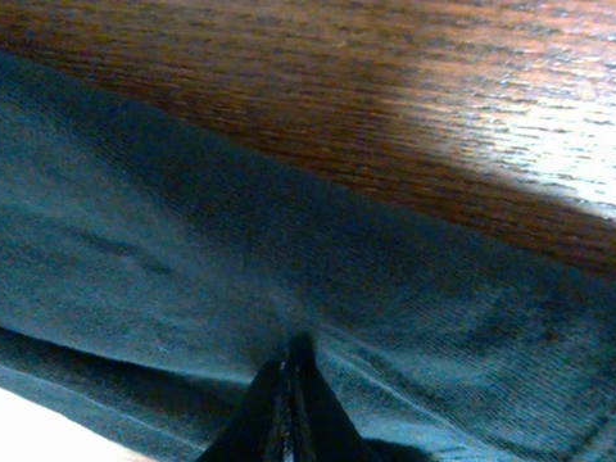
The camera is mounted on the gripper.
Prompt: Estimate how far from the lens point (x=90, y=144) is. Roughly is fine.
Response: The camera is 3 in from point (x=90, y=144).

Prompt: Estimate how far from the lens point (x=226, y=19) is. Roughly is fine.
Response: The camera is 3 in from point (x=226, y=19).

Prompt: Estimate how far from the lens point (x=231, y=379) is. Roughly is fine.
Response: The camera is 4 in from point (x=231, y=379).

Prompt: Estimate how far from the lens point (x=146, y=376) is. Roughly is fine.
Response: The camera is 4 in from point (x=146, y=376).

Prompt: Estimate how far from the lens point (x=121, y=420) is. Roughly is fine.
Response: The camera is 5 in from point (x=121, y=420).

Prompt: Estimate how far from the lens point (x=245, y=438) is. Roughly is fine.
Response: The camera is 2 in from point (x=245, y=438).

